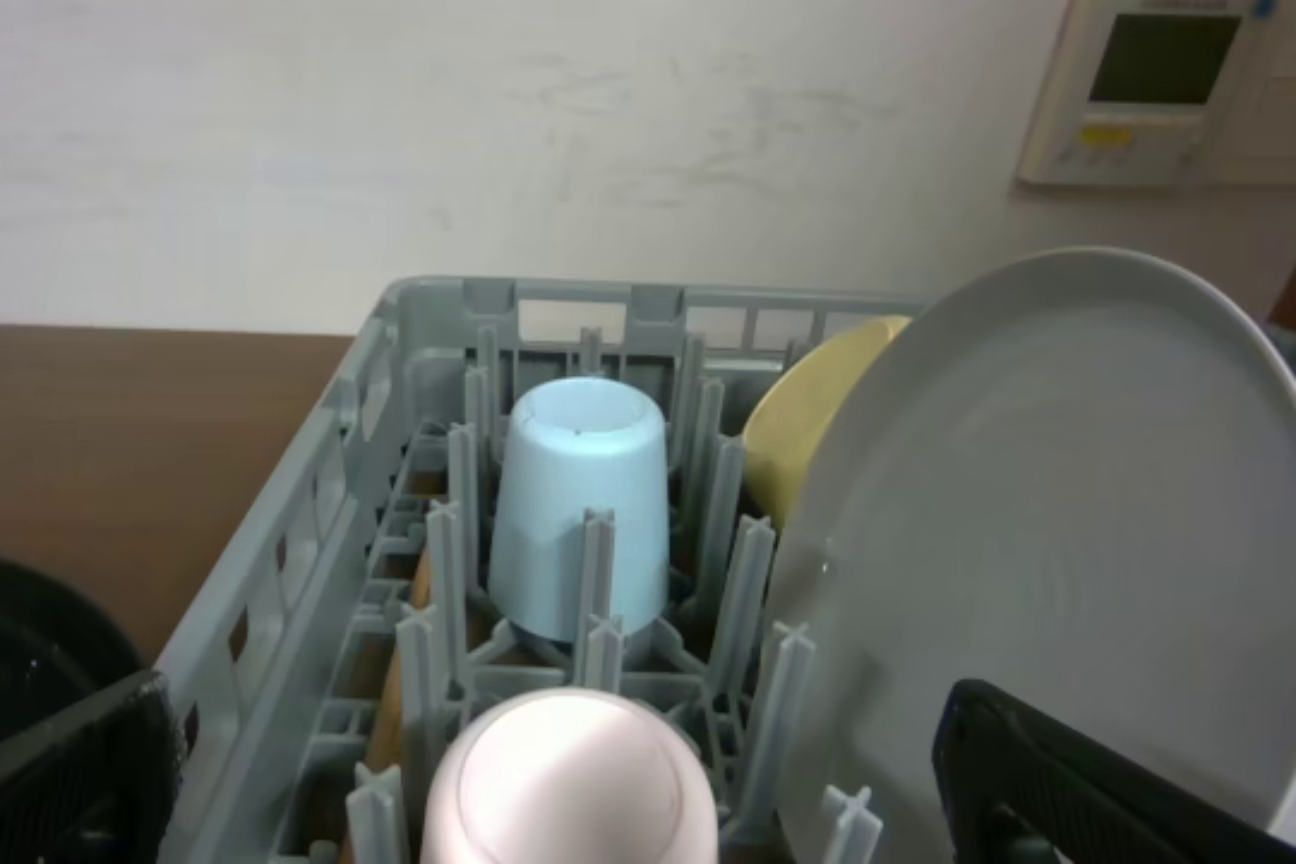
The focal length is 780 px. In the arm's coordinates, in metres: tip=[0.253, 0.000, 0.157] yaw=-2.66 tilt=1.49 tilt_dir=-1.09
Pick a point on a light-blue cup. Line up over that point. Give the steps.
Light-blue cup: pixel (589, 428)
Spot straight below the gripper: below the image
Gap right in the image: about 0.015 m
Gap up in the image: about 0.183 m
Image right, in the arm's axes = (cos(yaw), sin(yaw)) = (cos(-2.66), sin(-2.66)) = (-0.886, -0.463)
Image up, in the arm's axes = (-sin(yaw), cos(yaw)) = (0.463, -0.886)
Move = gap right * image right + gap up * image up = 0.015 * (-0.886, -0.463) + 0.183 * (0.463, -0.886) = (0.071, -0.169) m
Goal = tip + move = (0.253, 0.000) + (0.071, -0.169) = (0.324, -0.169) m
Distance to move = sqrt(0.071^2 + (-0.169)^2) = 0.183 m
Lined up before the move (within 0.02 m)? 0.183 >= 0.02, so no
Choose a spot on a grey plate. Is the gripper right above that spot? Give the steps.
Grey plate: pixel (1047, 543)
Spot straight below the gripper: below the image
Gap right in the image: about 0.132 m
Gap up in the image: about 0.099 m
Image right, in the arm's axes = (cos(yaw), sin(yaw)) = (cos(-2.66), sin(-2.66)) = (-0.886, -0.463)
Image up, in the arm's axes = (-sin(yaw), cos(yaw)) = (0.463, -0.886)
Move = gap right * image right + gap up * image up = 0.132 * (-0.886, -0.463) + 0.099 * (0.463, -0.886) = (-0.071, -0.149) m
Goal = tip + move = (0.253, 0.000) + (-0.071, -0.149) = (0.182, -0.149) m
Distance to move = sqrt((-0.071)^2 + (-0.149)^2) = 0.165 m
Lined up (within 0.02 m)? 0.165 >= 0.02, so no
